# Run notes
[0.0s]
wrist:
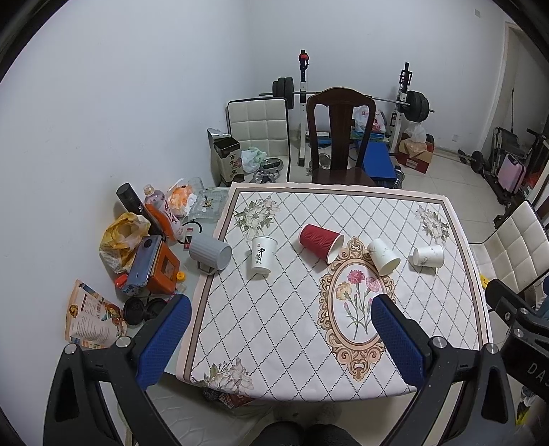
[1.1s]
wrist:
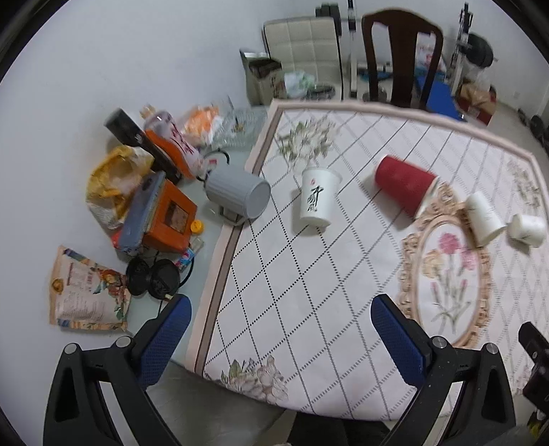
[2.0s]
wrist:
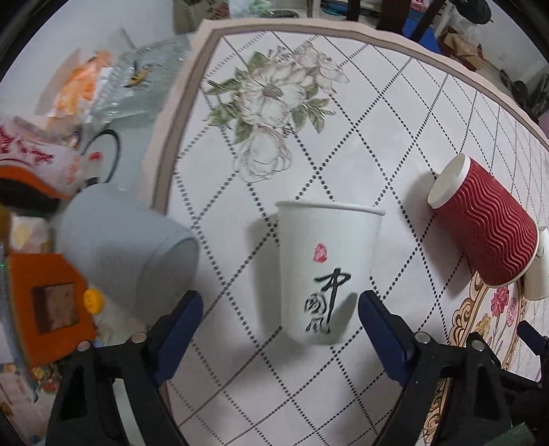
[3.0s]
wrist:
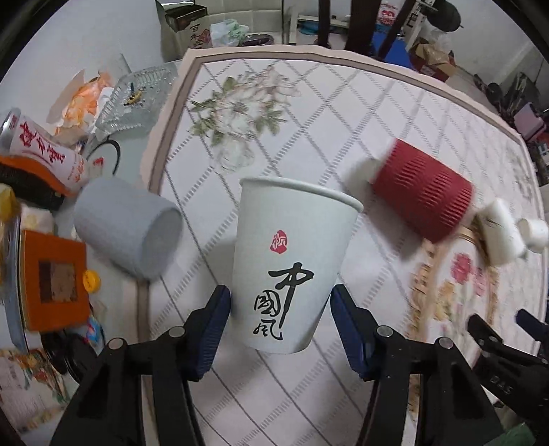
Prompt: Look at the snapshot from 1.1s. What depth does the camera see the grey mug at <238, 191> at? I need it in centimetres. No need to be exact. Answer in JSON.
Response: {"estimate_cm": 38}

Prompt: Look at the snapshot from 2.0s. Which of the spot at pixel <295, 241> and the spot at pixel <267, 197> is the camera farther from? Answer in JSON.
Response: {"estimate": "spot at pixel <267, 197>"}

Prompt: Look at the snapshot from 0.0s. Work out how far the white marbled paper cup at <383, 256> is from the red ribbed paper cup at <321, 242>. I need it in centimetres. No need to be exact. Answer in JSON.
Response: {"estimate_cm": 18}

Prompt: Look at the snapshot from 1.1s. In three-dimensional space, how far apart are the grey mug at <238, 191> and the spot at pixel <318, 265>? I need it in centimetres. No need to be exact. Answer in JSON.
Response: {"estimate_cm": 19}

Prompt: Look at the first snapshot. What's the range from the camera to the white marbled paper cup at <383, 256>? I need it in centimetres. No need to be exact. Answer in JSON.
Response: {"estimate_cm": 53}

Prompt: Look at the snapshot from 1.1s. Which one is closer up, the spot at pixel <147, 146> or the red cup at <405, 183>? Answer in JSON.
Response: {"estimate": "red cup at <405, 183>"}

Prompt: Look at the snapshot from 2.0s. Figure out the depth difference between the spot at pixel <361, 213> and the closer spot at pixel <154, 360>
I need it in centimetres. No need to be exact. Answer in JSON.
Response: {"estimate_cm": 5}

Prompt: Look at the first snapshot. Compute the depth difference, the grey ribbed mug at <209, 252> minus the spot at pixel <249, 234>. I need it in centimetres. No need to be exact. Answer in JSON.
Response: {"estimate_cm": -12}

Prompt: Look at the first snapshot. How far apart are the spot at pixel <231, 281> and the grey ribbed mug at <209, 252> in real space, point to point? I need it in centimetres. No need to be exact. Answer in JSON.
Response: {"estimate_cm": 11}

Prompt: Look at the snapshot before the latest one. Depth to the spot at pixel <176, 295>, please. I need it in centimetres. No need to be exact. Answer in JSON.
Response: {"estimate_cm": 16}

